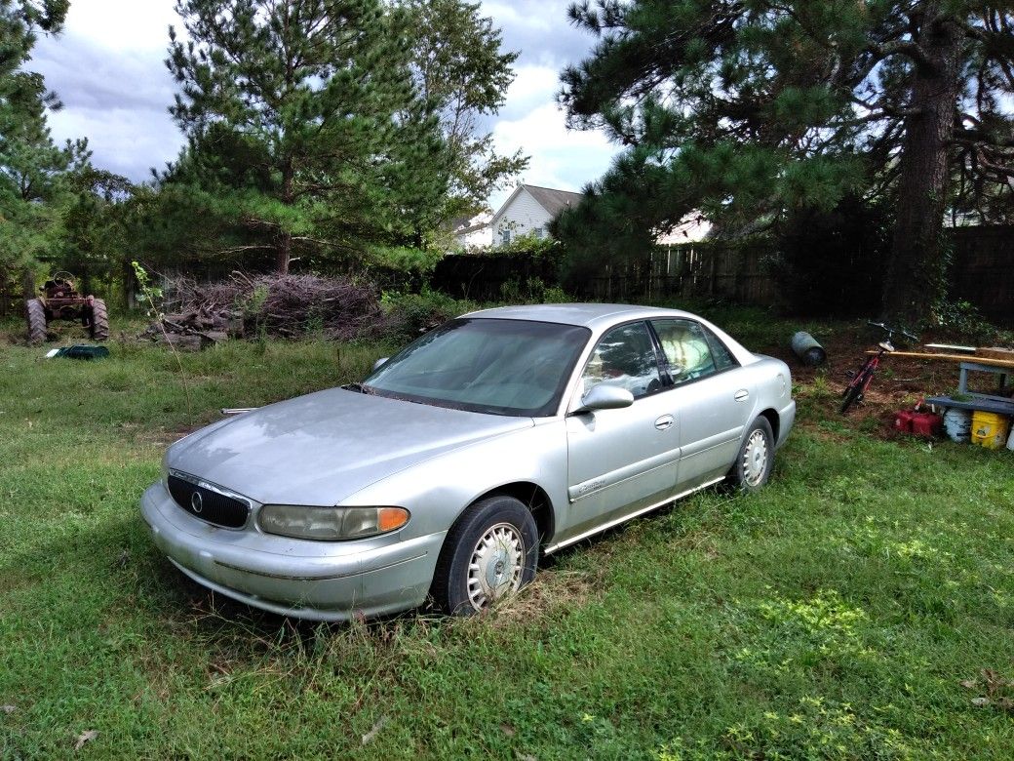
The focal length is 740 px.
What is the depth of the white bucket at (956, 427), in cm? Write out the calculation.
Opposite edges: (956, 408), (956, 442)
Actual size ~ 30.5 cm
Size in the image = 442 - 408 = 34 px
Distance = focal length * actual size / size in the image = 740 * 30.5 / 34 = 663.8 cm
